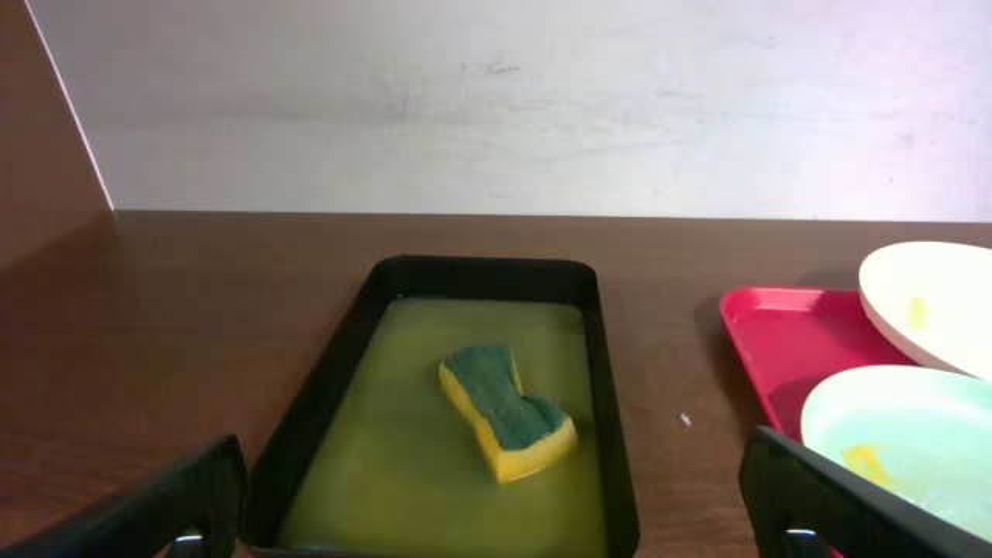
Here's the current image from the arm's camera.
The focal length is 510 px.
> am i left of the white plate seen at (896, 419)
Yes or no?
yes
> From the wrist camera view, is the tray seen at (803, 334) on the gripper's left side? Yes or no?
no
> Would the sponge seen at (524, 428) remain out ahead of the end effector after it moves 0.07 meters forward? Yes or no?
yes
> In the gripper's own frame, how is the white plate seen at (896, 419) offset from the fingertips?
right by 0.261 meters / down by 0.152 meters / forward by 0.182 meters
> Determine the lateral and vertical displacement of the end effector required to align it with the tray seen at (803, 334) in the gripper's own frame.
right by 0.249 meters / down by 0.145 meters
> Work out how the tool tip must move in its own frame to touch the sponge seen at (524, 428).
right by 0.016 meters / down by 0.134 meters / forward by 0.154 meters
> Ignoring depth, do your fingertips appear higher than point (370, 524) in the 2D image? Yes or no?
yes
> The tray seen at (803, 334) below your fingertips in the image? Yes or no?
no
